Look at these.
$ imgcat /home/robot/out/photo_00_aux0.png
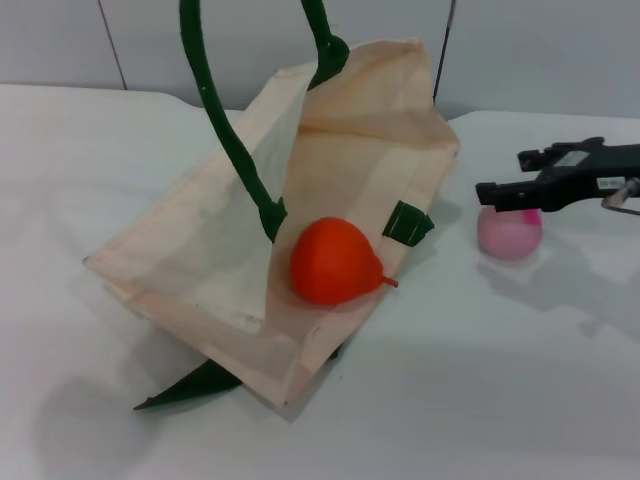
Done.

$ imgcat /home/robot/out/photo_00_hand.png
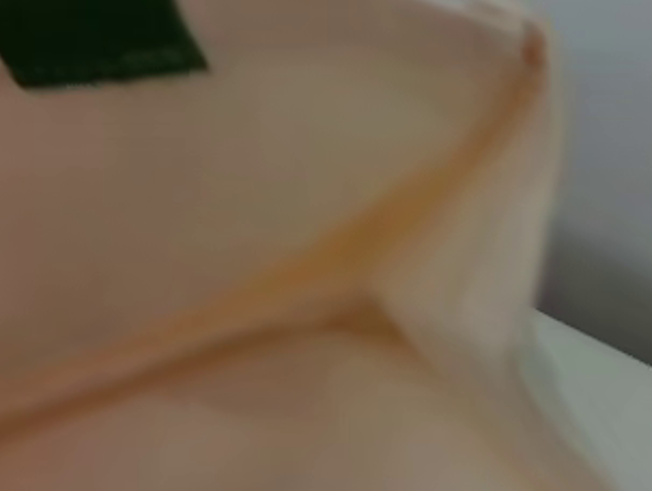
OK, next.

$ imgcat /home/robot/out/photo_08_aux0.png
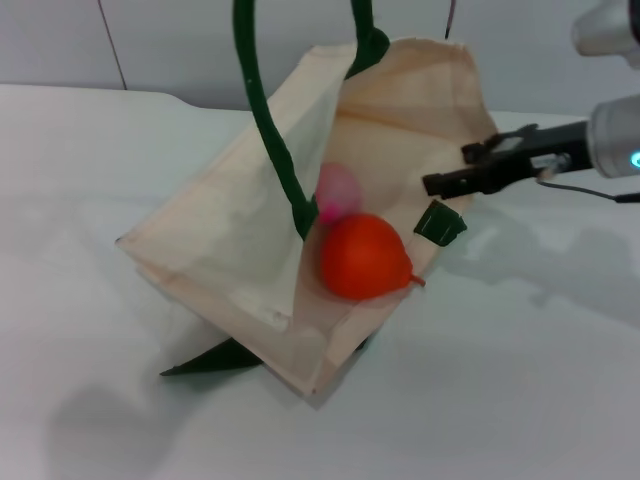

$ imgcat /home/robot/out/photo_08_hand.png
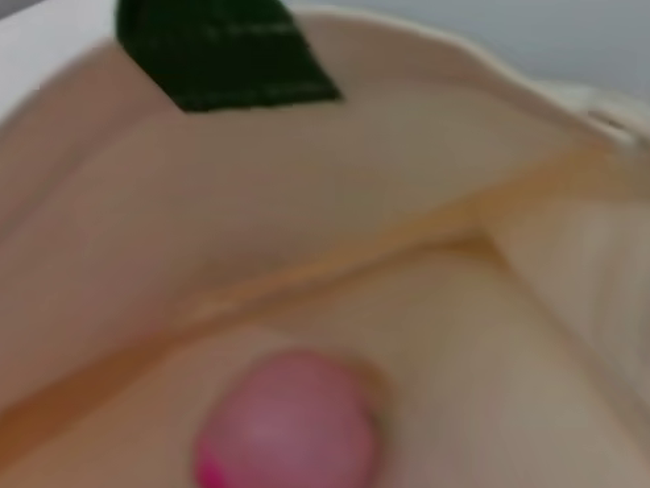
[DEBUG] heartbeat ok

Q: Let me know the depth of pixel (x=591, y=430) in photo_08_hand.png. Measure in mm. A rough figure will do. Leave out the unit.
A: 320
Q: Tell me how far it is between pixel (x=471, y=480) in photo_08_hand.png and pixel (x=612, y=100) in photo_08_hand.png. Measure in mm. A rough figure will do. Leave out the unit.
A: 178
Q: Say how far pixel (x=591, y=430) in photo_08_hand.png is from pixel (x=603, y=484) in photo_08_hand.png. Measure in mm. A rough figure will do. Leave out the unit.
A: 24
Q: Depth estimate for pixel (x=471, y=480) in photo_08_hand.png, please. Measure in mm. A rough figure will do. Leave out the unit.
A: 313
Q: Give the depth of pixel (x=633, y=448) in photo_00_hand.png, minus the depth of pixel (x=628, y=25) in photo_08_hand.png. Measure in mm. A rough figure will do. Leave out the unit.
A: 70
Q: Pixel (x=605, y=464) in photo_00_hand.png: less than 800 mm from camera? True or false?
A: True.
